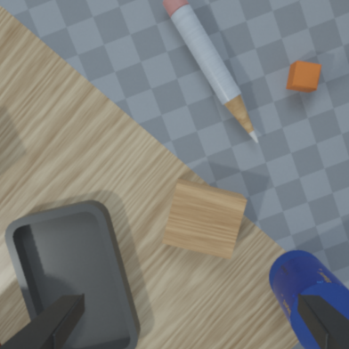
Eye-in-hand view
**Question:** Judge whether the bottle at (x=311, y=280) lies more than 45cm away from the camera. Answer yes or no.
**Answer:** no

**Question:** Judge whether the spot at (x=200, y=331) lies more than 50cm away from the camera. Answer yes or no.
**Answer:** no

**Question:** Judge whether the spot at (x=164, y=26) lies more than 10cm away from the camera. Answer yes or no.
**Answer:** yes

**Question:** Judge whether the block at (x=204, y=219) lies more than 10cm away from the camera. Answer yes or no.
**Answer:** yes

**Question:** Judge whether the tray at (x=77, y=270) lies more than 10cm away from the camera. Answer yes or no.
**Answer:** yes

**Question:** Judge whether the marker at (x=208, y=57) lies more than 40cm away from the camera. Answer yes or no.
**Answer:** no

